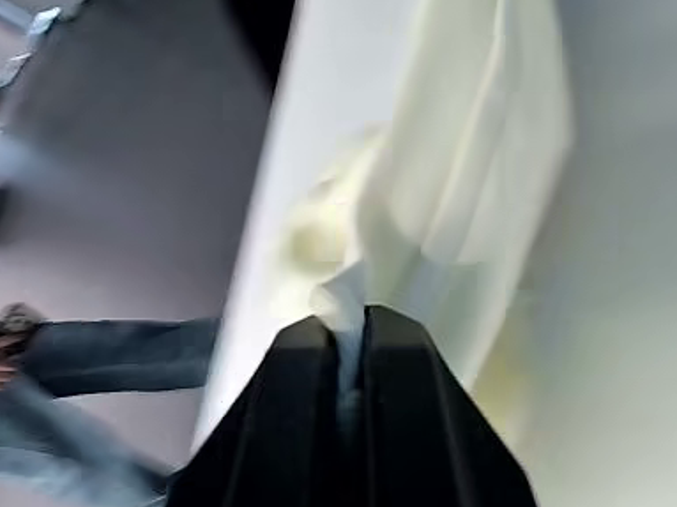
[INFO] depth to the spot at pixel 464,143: 12.4 cm
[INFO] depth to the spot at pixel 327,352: 7.5 cm
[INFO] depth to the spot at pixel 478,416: 6.4 cm
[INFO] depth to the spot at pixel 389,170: 11.8 cm
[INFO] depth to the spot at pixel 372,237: 10.9 cm
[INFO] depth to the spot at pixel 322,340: 7.8 cm
